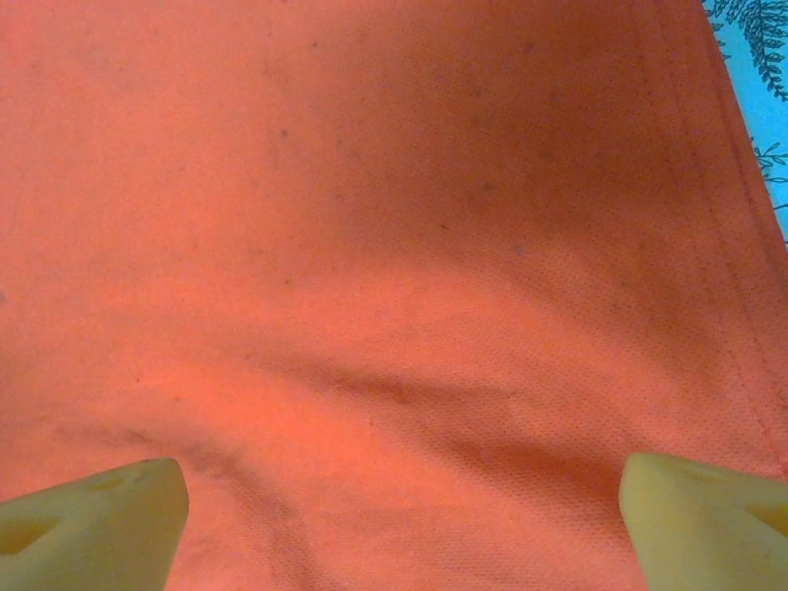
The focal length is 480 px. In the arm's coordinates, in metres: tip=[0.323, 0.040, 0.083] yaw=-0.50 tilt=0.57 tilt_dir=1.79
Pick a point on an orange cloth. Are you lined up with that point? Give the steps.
Orange cloth: pixel (395, 265)
Spot straight below the gripper: (483, 397)
Gap right in the picture ≈ -0.030 m
Gap up in the picture ≈ 0.044 m
Picture right, in the arm's axes = (cos(yaw), sin(yaw)) = (cos(-0.50), sin(-0.50)) = (0.878, -0.479)
Picture up, in the arm's axes = (-sin(yaw), cos(yaw)) = (0.479, 0.878)
Move = gap right × picture right + gap up × picture up = -0.030 × (0.878, -0.479) + 0.044 × (0.479, 0.878) = (-0.005, 0.053) m
New position = tip + move = (0.323, 0.040) + (-0.005, 0.053) = (0.318, 0.093) m
Length of the move = √((-0.005)² + 0.053²) = 0.053 m
Lined up (within 0.02 m)? 0.053 ≥ 0.02, so no
